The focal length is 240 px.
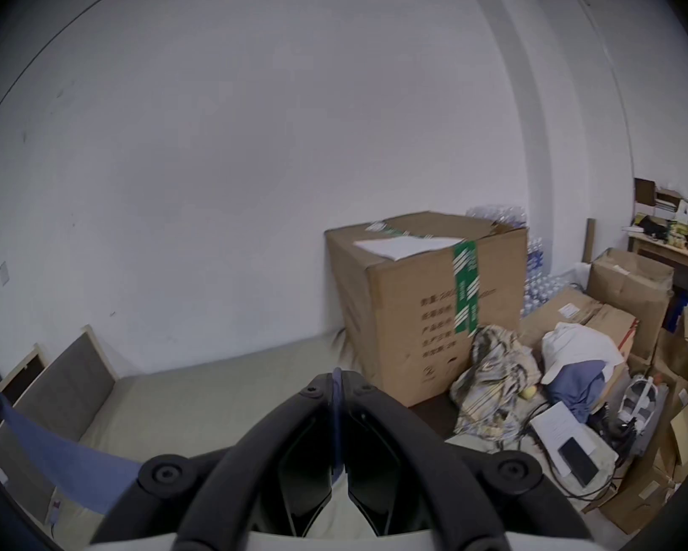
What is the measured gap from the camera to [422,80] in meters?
0.908

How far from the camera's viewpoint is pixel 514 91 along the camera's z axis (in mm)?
1015

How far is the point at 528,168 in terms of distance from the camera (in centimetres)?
120.8

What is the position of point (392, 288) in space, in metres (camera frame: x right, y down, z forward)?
(0.108, 0.028, 0.529)

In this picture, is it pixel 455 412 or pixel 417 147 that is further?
pixel 417 147

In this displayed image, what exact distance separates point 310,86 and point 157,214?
0.888 metres

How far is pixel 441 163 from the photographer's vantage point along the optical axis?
1072 millimetres

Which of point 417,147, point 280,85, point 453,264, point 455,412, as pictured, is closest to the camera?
point 453,264

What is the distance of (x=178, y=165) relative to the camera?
0.806 meters

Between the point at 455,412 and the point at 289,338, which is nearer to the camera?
the point at 455,412

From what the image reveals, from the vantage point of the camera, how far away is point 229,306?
105.3cm

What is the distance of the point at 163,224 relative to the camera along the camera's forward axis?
86.5cm

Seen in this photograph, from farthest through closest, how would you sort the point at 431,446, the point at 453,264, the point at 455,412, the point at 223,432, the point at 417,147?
the point at 417,147 → the point at 223,432 → the point at 455,412 → the point at 453,264 → the point at 431,446

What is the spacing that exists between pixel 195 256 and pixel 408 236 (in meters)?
0.897

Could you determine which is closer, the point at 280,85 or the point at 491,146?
the point at 280,85

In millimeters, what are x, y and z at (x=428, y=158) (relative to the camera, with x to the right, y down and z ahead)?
(416, -575, 1048)

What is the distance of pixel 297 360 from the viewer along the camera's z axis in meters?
1.015

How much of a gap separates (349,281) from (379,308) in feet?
0.775

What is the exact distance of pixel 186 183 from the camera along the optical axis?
2.760 ft

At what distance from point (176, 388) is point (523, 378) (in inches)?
55.06

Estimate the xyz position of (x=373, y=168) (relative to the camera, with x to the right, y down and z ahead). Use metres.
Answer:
(0.137, -0.484, 1.010)

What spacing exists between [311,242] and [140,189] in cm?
86.3

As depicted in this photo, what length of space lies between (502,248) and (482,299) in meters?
0.154
